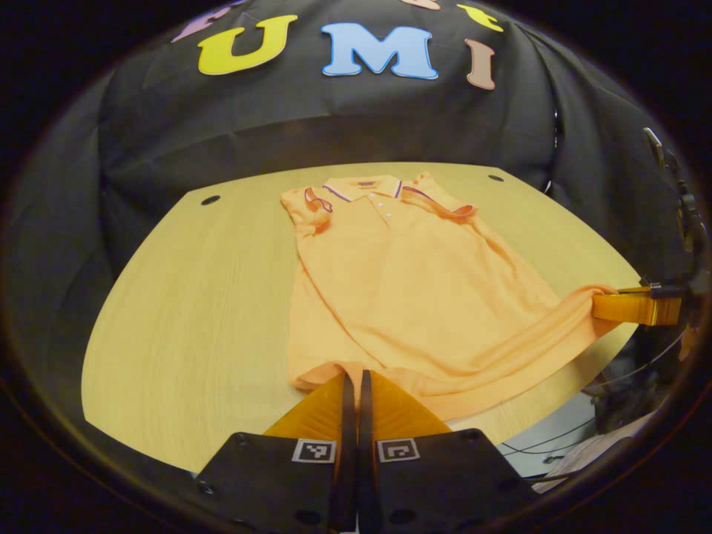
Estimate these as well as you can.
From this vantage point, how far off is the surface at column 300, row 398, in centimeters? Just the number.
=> 17.8
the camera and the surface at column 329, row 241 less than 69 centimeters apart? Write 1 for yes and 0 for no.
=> 1
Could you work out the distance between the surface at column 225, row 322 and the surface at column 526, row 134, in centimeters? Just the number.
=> 119.0
